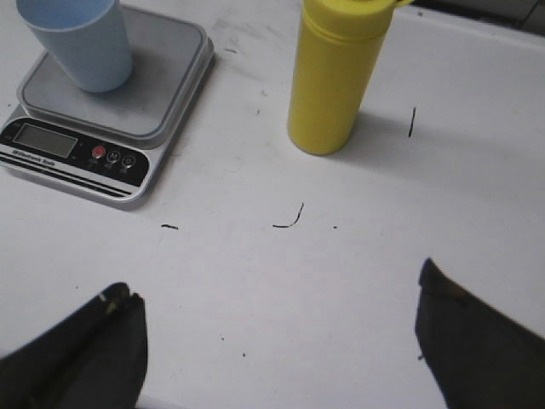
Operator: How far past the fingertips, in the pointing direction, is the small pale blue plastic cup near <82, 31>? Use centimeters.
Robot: 23.2 cm
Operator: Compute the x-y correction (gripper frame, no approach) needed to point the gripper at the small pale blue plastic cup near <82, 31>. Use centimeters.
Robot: 14.2 cm left; 7.4 cm up
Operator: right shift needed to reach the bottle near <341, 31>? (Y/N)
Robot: Y
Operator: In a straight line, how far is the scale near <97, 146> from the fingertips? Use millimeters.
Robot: 317 mm
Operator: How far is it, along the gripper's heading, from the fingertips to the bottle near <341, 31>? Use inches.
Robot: 7.7 in
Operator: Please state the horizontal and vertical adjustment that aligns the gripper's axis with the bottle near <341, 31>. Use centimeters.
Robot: 4.2 cm right; 7.4 cm up
